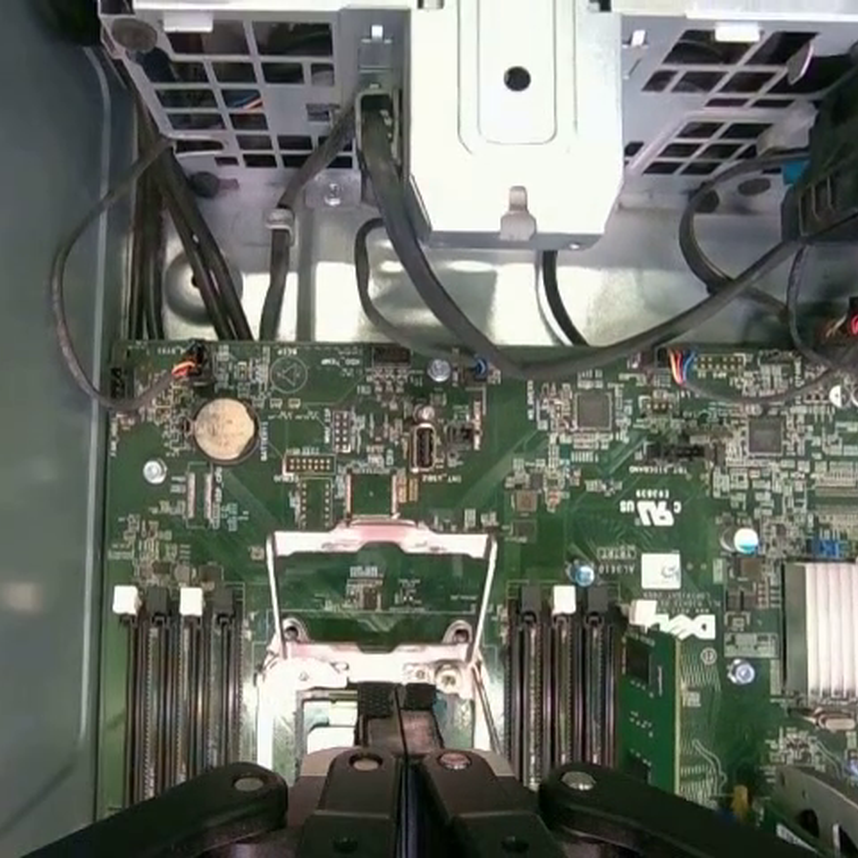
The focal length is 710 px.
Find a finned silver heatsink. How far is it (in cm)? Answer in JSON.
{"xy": [855, 615], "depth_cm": 22.3}
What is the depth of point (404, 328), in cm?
25.1
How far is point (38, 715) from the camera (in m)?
0.194
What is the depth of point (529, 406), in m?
0.238
